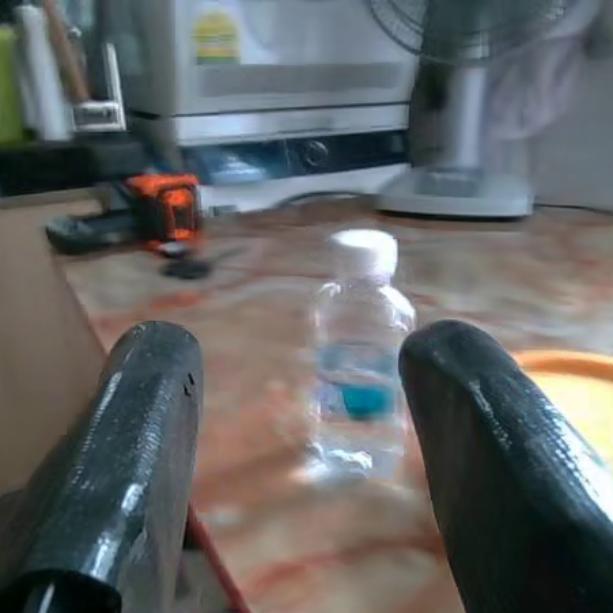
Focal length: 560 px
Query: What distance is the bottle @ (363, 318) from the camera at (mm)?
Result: About 283 mm.
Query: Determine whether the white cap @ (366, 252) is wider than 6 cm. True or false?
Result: False
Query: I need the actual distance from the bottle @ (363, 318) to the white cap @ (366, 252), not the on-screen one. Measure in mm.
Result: Looks like 34 mm.
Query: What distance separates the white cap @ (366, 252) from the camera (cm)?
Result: Estimated at 27.6 cm.
